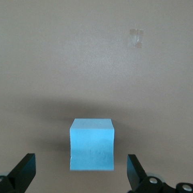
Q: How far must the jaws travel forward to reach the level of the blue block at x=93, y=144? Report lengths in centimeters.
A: 4.6
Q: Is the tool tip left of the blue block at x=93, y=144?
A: Yes
